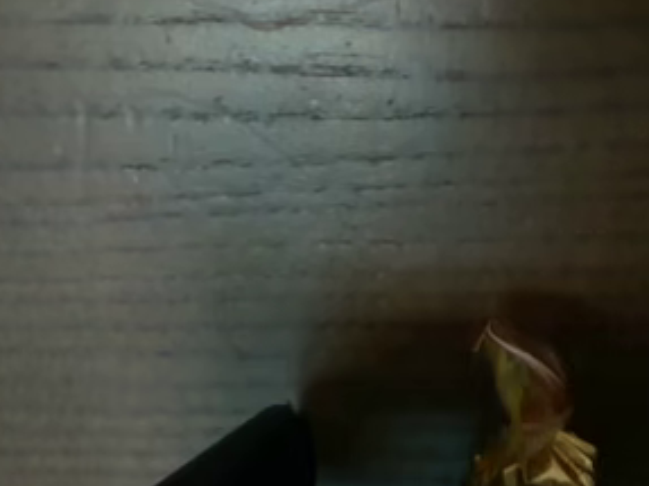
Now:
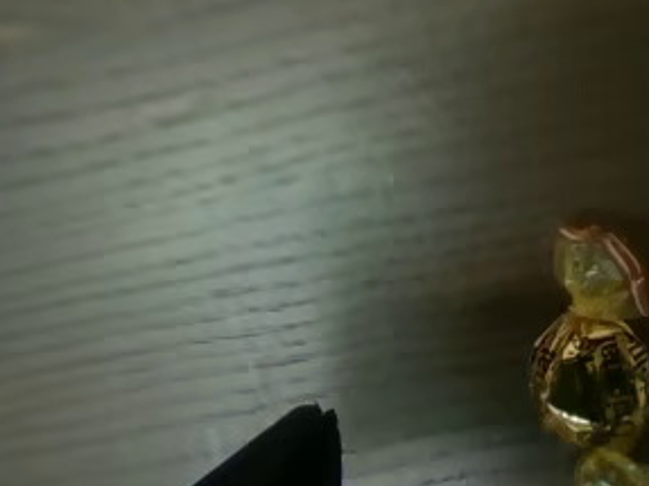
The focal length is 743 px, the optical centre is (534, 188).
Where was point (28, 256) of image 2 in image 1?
[444, 220]
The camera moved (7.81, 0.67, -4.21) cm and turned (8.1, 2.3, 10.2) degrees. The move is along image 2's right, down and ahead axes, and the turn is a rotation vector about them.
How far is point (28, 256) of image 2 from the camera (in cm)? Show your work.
In image 1: (444, 220)
Lens distortion: small
Corrected for the turn = (444, 220) rotated by (-8.1, -2.3, -10.2) degrees = (429, 345)
Shift in x = 429 − 28 = 401 px
Pixels from centre = 429 − 534 = -105 px
Depth = (focal length × move right − pixels from centre × move ahead) / shift = (743 × 7.81 − (-105) × (-4.21)) / 401 = (5802.83 − 442.05) / 401 = 5360.78 / 401 = 13.4 cm
